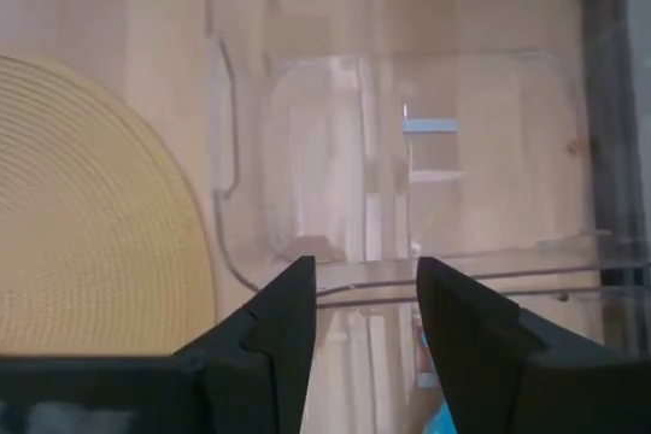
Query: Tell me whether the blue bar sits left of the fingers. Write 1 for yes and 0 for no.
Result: 0
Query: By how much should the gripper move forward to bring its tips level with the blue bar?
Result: 186 mm
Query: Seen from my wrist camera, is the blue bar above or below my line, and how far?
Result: Up by 19 mm
